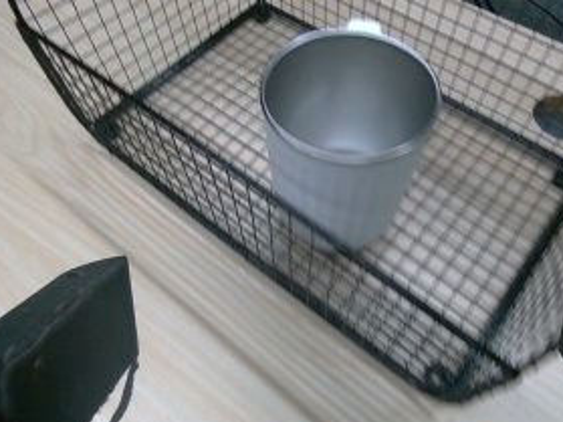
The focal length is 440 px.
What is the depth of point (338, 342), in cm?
26.5
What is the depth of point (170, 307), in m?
0.276
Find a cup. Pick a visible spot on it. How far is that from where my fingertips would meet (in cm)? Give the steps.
Where the fingertips would meet: pixel (340, 267), depth ≈ 11.2 cm
Cup: pixel (350, 89), depth ≈ 26.4 cm
Ahead = object depth − fingertip depth = 26.4 − 11.2 = 15.2 cm
Right of the fingertips ≈ 1.8 cm
Down from the fingertips ≈ -9.8 cm
Distance = √(ahead² + right² + down²) = √(15.2² + 1.8² + (-9.8)²) = 18.2 cm
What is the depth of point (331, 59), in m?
0.251
